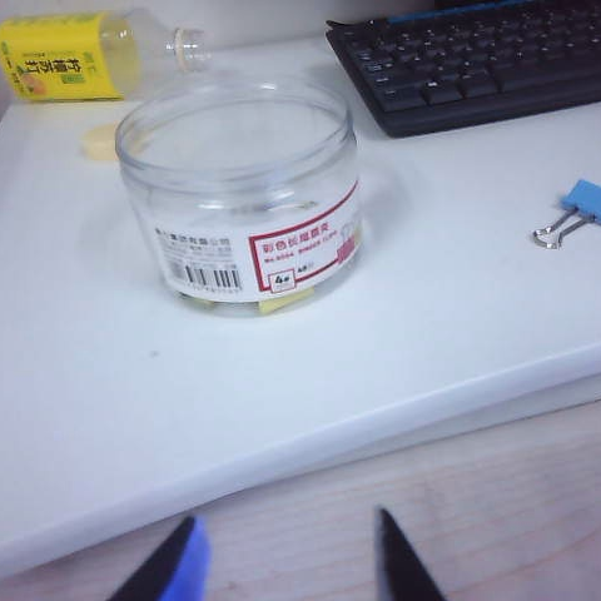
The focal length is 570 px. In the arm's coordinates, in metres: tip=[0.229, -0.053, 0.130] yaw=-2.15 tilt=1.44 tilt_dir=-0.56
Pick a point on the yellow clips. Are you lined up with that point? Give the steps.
Yellow clips: pixel (286, 298)
Where the gripper would land, going straight down: below the picture
Offset right in the picture ≈ -0.023 m
Offset up in the picture ≈ 0.139 m
Picture right, in the arm's axes = (cos(yaw), sin(yaw)) = (cos(-2.15), sin(-2.15)) = (-0.547, -0.837)
Picture up, in the arm's axes = (-sin(yaw), cos(yaw)) = (0.837, -0.547)
Move = offset right × picture right + offset up × picture up = -0.023 × (-0.547, -0.837) + 0.139 × (0.837, -0.547) = (0.129, -0.057) m
Target = tip + move = (0.229, -0.053) + (0.129, -0.057) = (0.358, -0.110) m
Distance to move = √(0.129² + (-0.057)²) = 0.141 m
Lined up (within 0.02 m)? 0.141 ≥ 0.02, so no
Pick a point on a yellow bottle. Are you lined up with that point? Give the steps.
Yellow bottle: pixel (71, 56)
Where the gripper would land, going straight down: below the picture
Offset right in the picture ≈ -0.197 m
Offset up in the picture ≈ 0.384 m
Picture right, in the arm's axes = (cos(yaw), sin(yaw)) = (cos(-2.15), sin(-2.15)) = (-0.547, -0.837)
Picture up, in the arm's axes = (-sin(yaw), cos(yaw)) = (0.837, -0.547)
Move = offset right × picture right + offset up × picture up = -0.197 × (-0.547, -0.837) + 0.384 × (0.837, -0.547) = (0.429, -0.045) m
Target = tip + move = (0.229, -0.053) + (0.429, -0.045) = (0.658, -0.098) m
Distance to move = √(0.429² + (-0.045)²) = 0.431 m
Lined up (within 0.02 m)? 0.431 ≥ 0.02, so no
